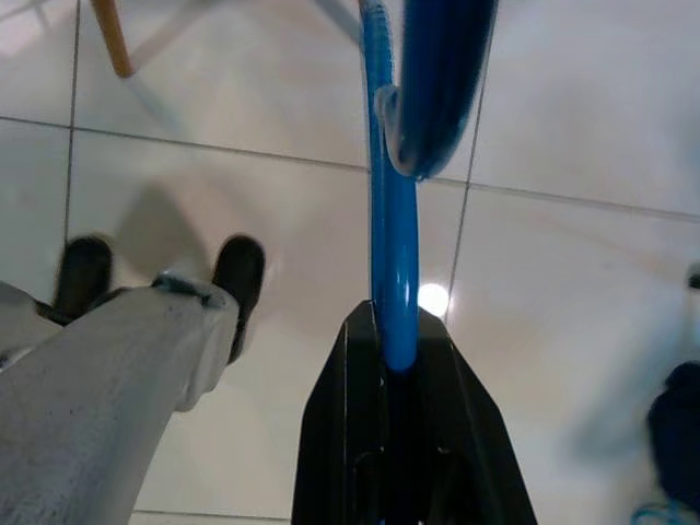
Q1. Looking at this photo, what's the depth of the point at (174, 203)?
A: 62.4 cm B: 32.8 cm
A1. A

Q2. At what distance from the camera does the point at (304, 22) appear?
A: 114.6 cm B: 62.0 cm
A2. B

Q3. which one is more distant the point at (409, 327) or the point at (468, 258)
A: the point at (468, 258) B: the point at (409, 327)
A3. A

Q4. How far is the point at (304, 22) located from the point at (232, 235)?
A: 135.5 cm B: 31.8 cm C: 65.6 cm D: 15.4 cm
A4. B

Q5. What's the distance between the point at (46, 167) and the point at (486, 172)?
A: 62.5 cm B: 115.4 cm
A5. A

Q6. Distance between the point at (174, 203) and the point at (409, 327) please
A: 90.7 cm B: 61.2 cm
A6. B

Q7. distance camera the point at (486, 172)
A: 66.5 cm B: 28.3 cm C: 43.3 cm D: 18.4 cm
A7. A

